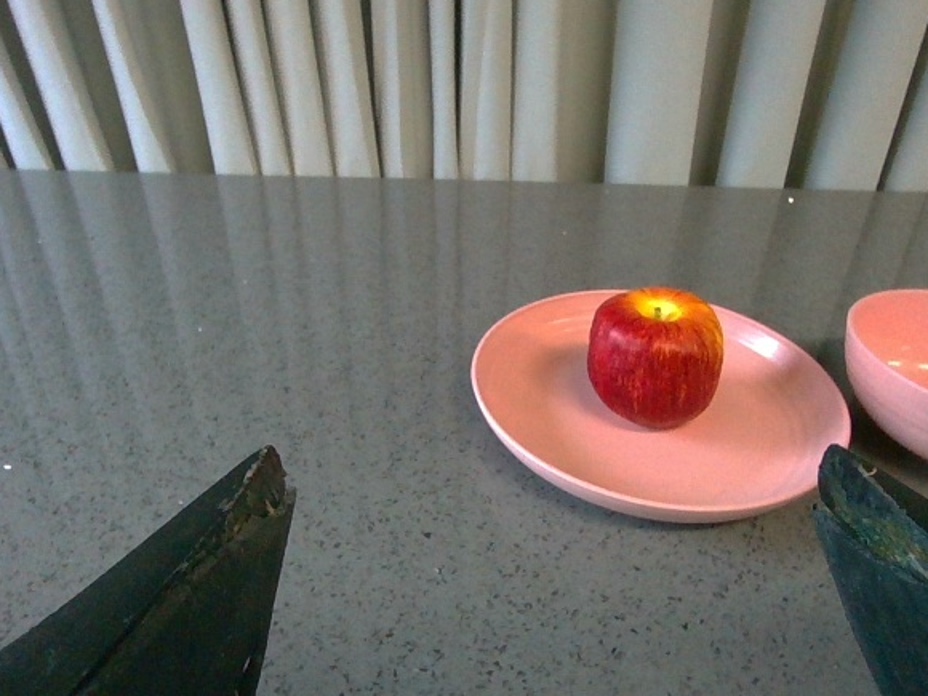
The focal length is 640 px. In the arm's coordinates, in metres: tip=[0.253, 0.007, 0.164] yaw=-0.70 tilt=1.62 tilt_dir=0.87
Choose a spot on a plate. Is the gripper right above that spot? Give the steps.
Plate: pixel (532, 426)
Spot straight below the gripper: below the picture
Gap right in the picture ~ 0.023 m
Gap up in the picture ~ 0.193 m
Picture right, in the arm's axes = (cos(yaw), sin(yaw)) = (cos(-0.70), sin(-0.70)) = (0.765, -0.644)
Picture up, in the arm's axes = (-sin(yaw), cos(yaw)) = (0.644, 0.765)
Move = gap right * picture right + gap up * picture up = 0.023 * (0.765, -0.644) + 0.193 * (0.644, 0.765) = (0.142, 0.133) m
Target = tip + move = (0.253, 0.007) + (0.142, 0.133) = (0.395, 0.140) m
Length of the move = sqrt(0.142**2 + 0.133**2) = 0.195 m
Lined up (within 0.02 m)? 0.195 >= 0.02, so no
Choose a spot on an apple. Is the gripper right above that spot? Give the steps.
Apple: pixel (658, 354)
Spot straight below the gripper: below the picture
Gap right in the picture ~ 0.078 m
Gap up in the picture ~ 0.179 m
Picture right, in the arm's axes = (cos(yaw), sin(yaw)) = (cos(-0.70), sin(-0.70)) = (0.765, -0.644)
Picture up, in the arm's axes = (-sin(yaw), cos(yaw)) = (0.644, 0.765)
Move = gap right * picture right + gap up * picture up = 0.078 * (0.765, -0.644) + 0.179 * (0.644, 0.765) = (0.175, 0.087) m
Target = tip + move = (0.253, 0.007) + (0.175, 0.087) = (0.428, 0.094) m
Length of the move = sqrt(0.175**2 + 0.087**2) = 0.195 m
Lined up (within 0.02 m)? 0.195 >= 0.02, so no
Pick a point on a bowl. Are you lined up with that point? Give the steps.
Bowl: pixel (916, 410)
Spot straight below the gripper: below the picture
Gap right in the picture ~ 0.194 m
Gap up in the picture ~ 0.157 m
Picture right, in the arm's axes = (cos(yaw), sin(yaw)) = (cos(-0.70), sin(-0.70)) = (0.765, -0.644)
Picture up, in the arm's axes = (-sin(yaw), cos(yaw)) = (0.644, 0.765)
Move = gap right * picture right + gap up * picture up = 0.194 * (0.765, -0.644) + 0.157 * (0.644, 0.765) = (0.250, -0.005) m
Target = tip + move = (0.253, 0.007) + (0.250, -0.005) = (0.503, 0.002) m
Length of the move = sqrt(0.250**2 + (-0.005)**2) = 0.250 m
Lined up (within 0.02 m)? 0.250 >= 0.02, so no
